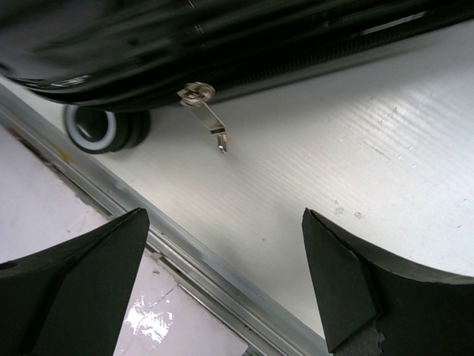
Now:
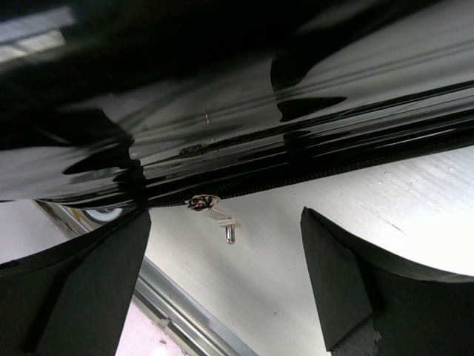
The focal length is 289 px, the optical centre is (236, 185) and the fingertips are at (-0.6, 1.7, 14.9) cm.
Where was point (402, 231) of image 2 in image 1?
[389, 159]
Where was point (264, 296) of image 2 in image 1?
[253, 224]
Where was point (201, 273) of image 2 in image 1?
[192, 205]
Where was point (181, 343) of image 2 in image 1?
[174, 274]
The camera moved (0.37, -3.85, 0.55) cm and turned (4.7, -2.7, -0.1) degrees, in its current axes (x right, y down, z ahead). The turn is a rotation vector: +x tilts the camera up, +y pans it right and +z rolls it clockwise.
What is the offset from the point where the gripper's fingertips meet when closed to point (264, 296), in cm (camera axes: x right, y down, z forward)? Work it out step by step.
Match in image 1: (253, 224)
Lens distortion: small
Corrected for the turn = (253, 224) rotated by (-4.7, 2.7, 0.1) degrees = (267, 249)
Shift in y = 249 - 296 = -47 px
Pixels from centre = 249 - 185 = 64 px
Depth = (focal length * move down - pixels from centre * move ahead) / shift = (289 * (-3.85) - 64 * 0.55) / (-47) = (-1112.65 - 35.2) / (-47) = -1147.85 / (-47) = 24.4 cm
Right of the camera = (x - centre x) * depth / focal length = (264 - 236) * 24.4 / 289 = 2.4 cm
Down from the camera = (y - centre y) * depth / focal length = (296 - 185) * 24.4 / 289 = 9.4 cm
Offset = (right, down, depth) - fingertips = (2.4, 9.4, 24.4) - (-0.6, 1.7, 14.9) = (3.0, 7.7, 9.5) cm
Would the fingertips close on that exact spot? no
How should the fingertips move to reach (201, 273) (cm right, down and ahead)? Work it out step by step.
Match in image 1: (192, 205)
Lens distortion: small
Corrected for the turn = (192, 205) rotated by (-4.7, 2.7, 0.1) degrees = (205, 229)
Shift in y = 229 - 273 = -44 px
Pixels from centre = 229 - 185 = 44 px
Depth = (focal length * move down - pixels from centre * move ahead) / shift = (289 * (-3.85) - 44 * 0.55) / (-44) = (-1112.65 - 24.2) / (-44) = -1136.85 / (-44) = 25.8 cm
Right of the camera = (x - centre x) * depth / focal length = (201 - 236) * 25.8 / 289 = -3.1 cm
Down from the camera = (y - centre y) * depth / focal length = (273 - 185) * 25.8 / 289 = 7.9 cm
Offset = (right, down, depth) - fingertips = (-3.1, 7.9, 25.8) - (-0.6, 1.7, 14.9) = (-2.5, 6.2, 10.9) cm
Would the fingertips close on that exact spot? no
